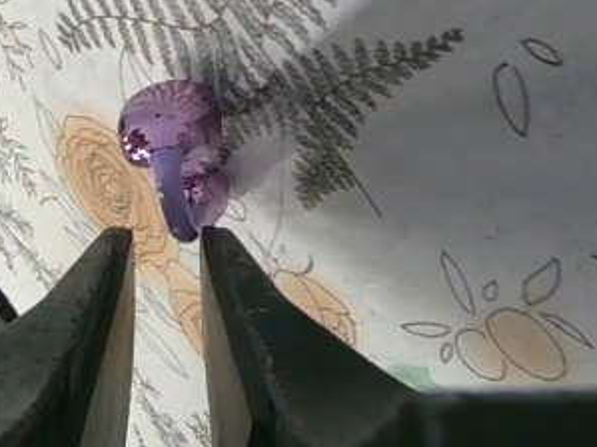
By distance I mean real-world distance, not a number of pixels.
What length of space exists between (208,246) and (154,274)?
0.075 metres

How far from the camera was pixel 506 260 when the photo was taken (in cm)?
12.8

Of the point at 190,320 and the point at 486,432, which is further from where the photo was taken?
the point at 190,320

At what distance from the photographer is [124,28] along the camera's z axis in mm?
156

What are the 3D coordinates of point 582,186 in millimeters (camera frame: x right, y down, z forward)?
(34, -5, 112)

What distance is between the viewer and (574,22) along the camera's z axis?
0.100 meters

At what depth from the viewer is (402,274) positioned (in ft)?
0.473

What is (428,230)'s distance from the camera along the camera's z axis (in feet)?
0.440

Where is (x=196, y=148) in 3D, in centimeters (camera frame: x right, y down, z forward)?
(-1.8, -1.3, 14.5)

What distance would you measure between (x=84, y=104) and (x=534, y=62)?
0.106m

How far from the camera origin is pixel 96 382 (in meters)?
0.080

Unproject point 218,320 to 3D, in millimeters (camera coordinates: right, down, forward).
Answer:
(-10, 12, 106)

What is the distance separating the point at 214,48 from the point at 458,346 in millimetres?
62

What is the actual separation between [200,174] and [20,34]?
0.207 ft

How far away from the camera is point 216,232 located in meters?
0.138

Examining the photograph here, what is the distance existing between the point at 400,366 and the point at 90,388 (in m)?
0.088

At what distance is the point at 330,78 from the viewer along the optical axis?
129 mm

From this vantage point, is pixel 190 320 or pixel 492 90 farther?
pixel 190 320

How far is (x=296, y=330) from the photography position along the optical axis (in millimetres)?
98

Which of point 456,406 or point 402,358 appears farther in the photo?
point 402,358

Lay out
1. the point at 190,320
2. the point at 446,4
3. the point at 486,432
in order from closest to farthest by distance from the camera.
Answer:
the point at 486,432 < the point at 446,4 < the point at 190,320

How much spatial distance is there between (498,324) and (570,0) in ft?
0.178

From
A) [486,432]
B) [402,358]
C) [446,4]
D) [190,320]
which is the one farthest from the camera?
[190,320]
